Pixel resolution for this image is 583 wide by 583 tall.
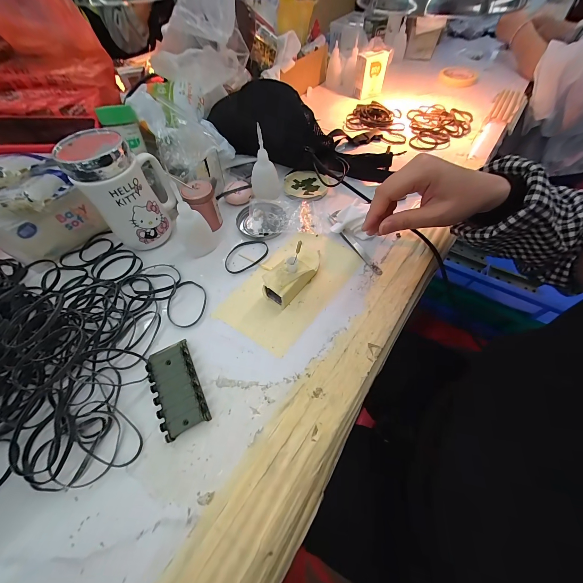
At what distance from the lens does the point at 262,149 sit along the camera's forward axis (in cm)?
37.2

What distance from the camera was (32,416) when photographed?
0.251 metres

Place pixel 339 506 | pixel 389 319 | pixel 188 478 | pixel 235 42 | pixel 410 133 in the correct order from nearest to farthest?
1. pixel 188 478
2. pixel 389 319
3. pixel 339 506
4. pixel 235 42
5. pixel 410 133

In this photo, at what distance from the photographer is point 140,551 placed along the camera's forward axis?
0.200 m

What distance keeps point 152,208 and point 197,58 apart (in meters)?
0.265

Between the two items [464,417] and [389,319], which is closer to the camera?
[389,319]

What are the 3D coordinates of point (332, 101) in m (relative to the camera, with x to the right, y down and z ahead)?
(0.116, -0.530, 0.693)

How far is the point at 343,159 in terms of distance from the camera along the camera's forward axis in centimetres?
46.0

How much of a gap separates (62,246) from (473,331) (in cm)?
80.2

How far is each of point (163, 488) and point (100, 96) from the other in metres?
0.532

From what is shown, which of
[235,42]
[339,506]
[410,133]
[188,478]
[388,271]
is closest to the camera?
[188,478]

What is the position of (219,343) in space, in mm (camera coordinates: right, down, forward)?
(-85, 62, 294)

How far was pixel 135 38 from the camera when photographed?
3.256 feet

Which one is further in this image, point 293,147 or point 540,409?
point 293,147

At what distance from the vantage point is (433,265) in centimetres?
35.9

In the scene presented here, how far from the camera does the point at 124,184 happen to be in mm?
294

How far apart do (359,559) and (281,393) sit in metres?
0.316

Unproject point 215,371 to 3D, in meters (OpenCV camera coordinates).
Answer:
(-0.085, 0.089, 0.277)

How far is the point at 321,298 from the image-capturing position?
1.069 ft

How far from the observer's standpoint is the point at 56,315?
277 mm

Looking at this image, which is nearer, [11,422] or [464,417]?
[11,422]

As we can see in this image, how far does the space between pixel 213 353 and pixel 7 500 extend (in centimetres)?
20.7

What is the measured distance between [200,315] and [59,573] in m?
0.234
